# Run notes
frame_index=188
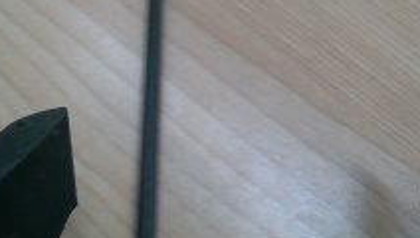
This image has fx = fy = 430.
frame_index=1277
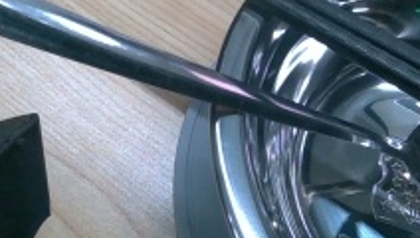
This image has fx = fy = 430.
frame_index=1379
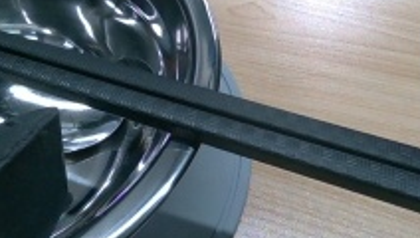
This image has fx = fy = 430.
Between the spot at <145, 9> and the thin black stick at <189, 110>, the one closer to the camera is the thin black stick at <189, 110>.
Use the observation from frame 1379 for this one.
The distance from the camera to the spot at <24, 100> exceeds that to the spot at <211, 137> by 49 millimeters.
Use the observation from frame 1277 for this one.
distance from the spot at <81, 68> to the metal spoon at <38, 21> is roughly 90 millimeters
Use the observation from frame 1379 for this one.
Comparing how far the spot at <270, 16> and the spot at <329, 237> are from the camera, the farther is the spot at <270, 16>.
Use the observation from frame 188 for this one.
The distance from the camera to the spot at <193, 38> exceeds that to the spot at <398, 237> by 26 millimeters.
